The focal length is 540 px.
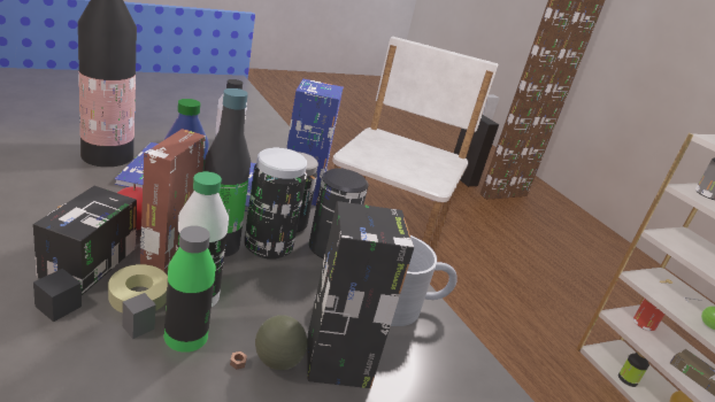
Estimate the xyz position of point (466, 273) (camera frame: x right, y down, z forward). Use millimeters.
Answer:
(444, 300, 2318)

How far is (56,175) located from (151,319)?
15.20 inches

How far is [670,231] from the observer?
6.050 ft

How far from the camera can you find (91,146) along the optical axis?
853mm

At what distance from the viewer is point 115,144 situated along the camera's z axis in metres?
0.861

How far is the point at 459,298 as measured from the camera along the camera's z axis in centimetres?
216.3

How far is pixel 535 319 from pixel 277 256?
1643 mm

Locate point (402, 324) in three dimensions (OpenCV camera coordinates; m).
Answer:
(0.055, 0.155, 0.698)

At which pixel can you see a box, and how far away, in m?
[86,236], 0.587 m

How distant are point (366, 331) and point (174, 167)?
0.933 feet

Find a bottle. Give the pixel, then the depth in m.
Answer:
(231, 163), 0.669 m

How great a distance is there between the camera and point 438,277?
225.2cm

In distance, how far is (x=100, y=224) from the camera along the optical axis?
24.01 inches

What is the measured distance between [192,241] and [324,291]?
14.2cm

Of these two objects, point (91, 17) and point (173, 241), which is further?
point (91, 17)

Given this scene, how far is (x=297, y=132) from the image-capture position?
85.0 centimetres

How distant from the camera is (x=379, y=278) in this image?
0.525 meters
